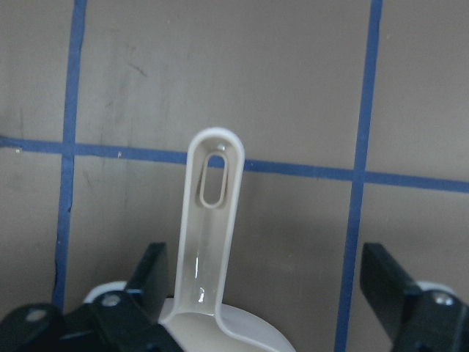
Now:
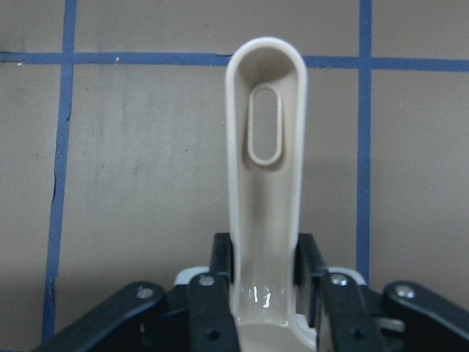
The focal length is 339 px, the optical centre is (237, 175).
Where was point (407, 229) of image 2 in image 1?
[381, 334]
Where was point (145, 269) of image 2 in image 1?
out of view
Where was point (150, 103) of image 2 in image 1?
[151, 201]
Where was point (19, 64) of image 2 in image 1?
[17, 150]
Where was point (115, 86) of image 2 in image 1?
[117, 181]
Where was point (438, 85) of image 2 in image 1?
[423, 203]
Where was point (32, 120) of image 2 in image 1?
[32, 209]
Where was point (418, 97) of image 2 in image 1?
[404, 213]
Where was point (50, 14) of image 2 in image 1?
[50, 99]
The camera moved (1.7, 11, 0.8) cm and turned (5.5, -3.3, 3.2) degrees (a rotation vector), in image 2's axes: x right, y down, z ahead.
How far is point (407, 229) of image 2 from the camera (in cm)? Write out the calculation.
Same point in image 1: (381, 334)
Lens distortion: small
Corrected for the turn = (381, 334) rotated by (-5.5, 3.3, -3.2) degrees = (423, 371)
Shift in y = 371 - 229 = 142 px
Pixels from centre = 371 - 175 = 196 px
Depth = (focal length * move down - pixels from centre * move ahead) / shift = (339 * 11 - 196 * 0.8) / 142 = (3729 - 156.8) / 142 = 3572.2 / 142 = 25.2 cm
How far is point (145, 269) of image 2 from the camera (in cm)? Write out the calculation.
Same point in image 1: out of view, so can't triangulate
Depth: about 25.7 cm
